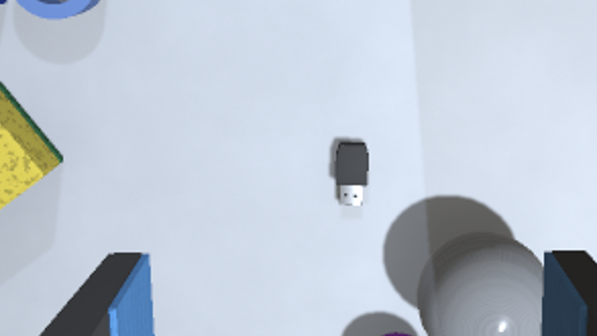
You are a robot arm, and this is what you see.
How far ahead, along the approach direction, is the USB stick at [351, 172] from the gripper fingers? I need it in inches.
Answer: 10.9
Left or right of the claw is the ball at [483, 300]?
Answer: right
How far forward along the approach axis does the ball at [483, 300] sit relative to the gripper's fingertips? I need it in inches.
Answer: 8.6
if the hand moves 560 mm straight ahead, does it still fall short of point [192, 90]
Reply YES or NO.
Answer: NO
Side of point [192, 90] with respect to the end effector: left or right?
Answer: left
